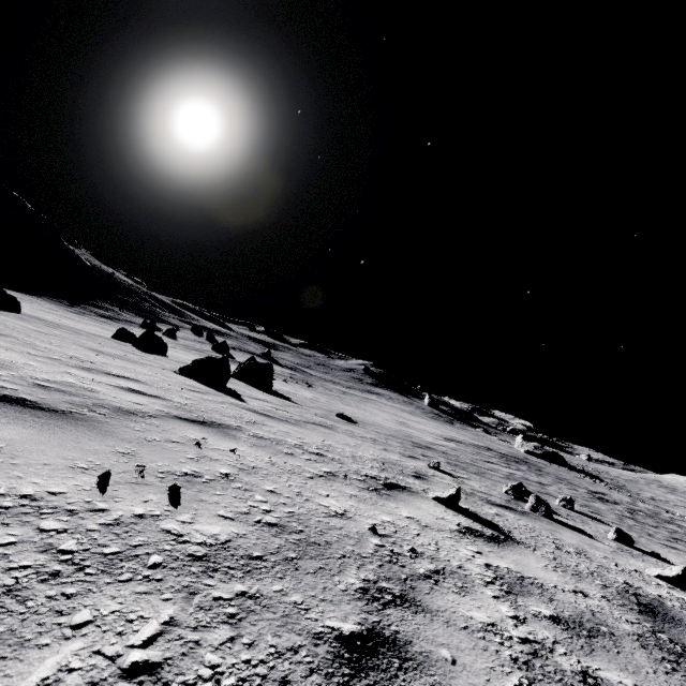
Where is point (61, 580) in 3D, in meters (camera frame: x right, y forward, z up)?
(-0.83, 1.01, -0.70)

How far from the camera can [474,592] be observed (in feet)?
5.89

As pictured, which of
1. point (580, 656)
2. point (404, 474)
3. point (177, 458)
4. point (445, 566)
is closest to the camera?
point (580, 656)

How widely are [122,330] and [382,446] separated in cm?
1525

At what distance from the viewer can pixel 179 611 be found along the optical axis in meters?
1.04

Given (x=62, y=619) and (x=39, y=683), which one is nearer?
(x=39, y=683)

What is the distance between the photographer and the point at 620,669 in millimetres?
1512

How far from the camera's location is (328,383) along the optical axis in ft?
179

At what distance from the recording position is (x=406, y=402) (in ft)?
245

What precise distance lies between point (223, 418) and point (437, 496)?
276cm

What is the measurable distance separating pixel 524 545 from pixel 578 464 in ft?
235

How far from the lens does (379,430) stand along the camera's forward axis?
517 inches

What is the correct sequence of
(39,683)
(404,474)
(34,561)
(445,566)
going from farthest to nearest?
(404,474), (445,566), (34,561), (39,683)

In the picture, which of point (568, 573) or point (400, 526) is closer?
point (400, 526)

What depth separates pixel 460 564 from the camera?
2.12m

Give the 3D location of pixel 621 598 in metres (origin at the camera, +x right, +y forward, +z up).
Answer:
(2.04, 2.52, -1.87)

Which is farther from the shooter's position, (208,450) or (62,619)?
(208,450)

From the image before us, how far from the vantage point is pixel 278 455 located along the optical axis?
3.43 m

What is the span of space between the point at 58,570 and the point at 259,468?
1740 millimetres

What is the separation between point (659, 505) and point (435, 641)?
4563 centimetres

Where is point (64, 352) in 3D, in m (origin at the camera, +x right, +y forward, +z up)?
(-4.53, 5.59, -0.15)

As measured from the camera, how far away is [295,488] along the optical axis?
255 centimetres

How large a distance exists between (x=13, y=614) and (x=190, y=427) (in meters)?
2.58
